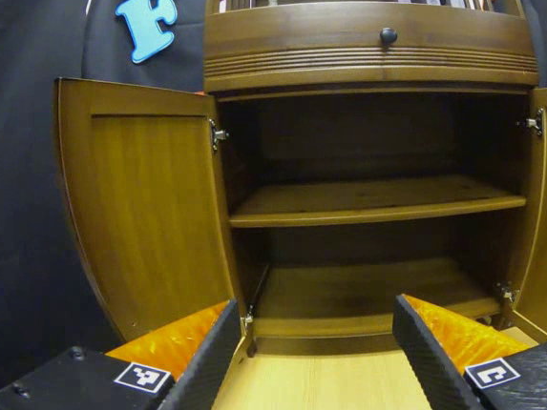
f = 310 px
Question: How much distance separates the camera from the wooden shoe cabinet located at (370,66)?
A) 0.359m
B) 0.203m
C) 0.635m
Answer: A) 0.359m

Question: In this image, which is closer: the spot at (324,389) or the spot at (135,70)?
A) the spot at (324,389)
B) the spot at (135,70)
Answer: A) the spot at (324,389)

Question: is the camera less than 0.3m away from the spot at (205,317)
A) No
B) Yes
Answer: B) Yes

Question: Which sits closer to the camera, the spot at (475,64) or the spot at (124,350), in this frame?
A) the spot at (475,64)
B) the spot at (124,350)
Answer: B) the spot at (124,350)

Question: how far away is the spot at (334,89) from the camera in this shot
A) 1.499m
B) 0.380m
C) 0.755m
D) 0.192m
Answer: B) 0.380m

